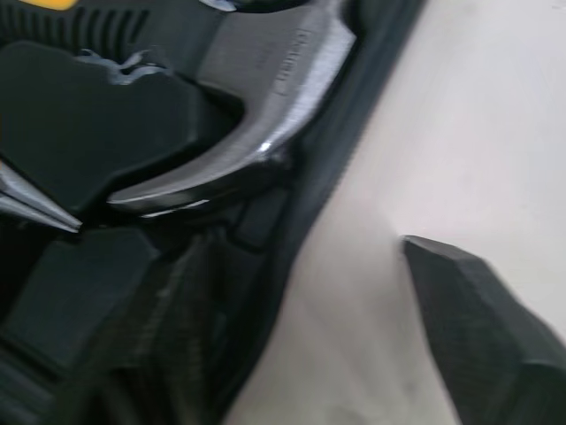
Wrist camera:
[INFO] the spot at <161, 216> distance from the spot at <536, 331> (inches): 3.5
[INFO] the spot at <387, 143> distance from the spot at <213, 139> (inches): 2.2
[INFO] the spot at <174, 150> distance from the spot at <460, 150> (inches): 3.5
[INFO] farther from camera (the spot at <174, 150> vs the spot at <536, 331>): spot at <174, 150>
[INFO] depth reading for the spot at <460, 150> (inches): 4.3
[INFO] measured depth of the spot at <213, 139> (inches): 3.8
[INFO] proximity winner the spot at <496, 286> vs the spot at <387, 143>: spot at <496, 286>
